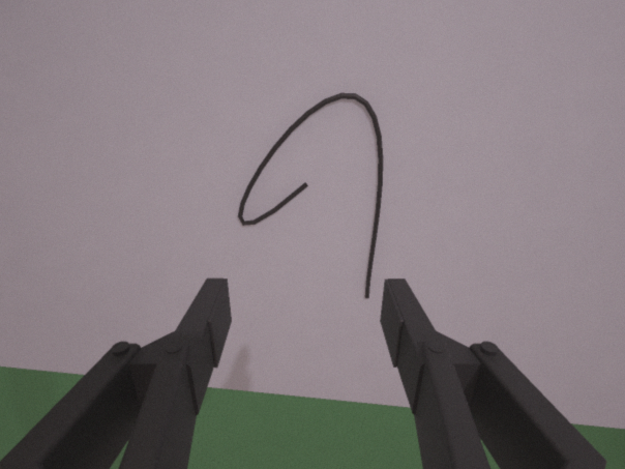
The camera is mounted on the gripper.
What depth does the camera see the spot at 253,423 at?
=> 150.8cm
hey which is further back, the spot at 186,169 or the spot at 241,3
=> the spot at 186,169
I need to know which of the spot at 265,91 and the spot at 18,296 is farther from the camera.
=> the spot at 18,296
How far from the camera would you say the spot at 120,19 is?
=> 32.6cm
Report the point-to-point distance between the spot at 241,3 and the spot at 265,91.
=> 7.8cm
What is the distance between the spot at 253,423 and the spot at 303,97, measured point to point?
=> 151.1cm
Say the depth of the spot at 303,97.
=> 35.8cm
